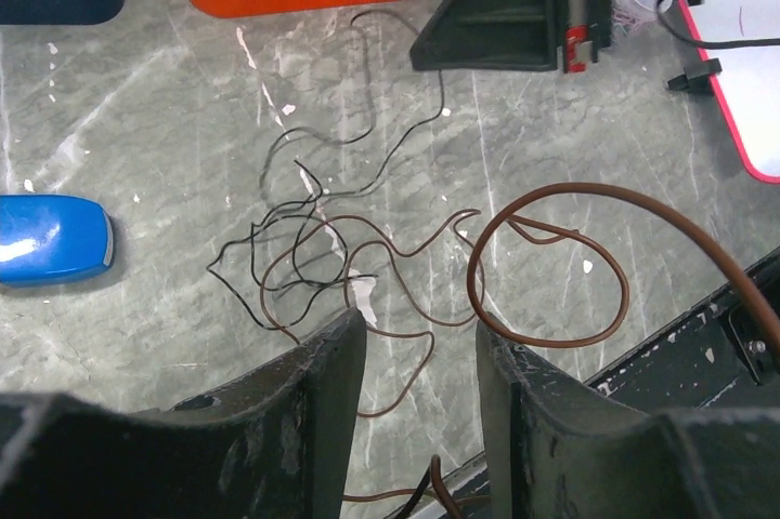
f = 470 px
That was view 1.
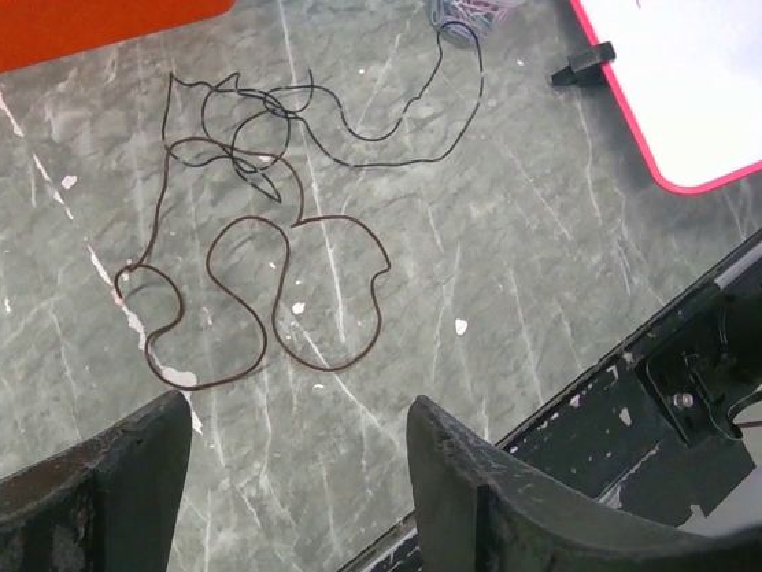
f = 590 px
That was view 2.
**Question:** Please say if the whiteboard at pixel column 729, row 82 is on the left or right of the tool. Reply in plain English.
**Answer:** Right for the whiteboard at pixel column 729, row 82.

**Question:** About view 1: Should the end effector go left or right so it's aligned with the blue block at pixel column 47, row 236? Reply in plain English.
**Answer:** Confirmed: left.

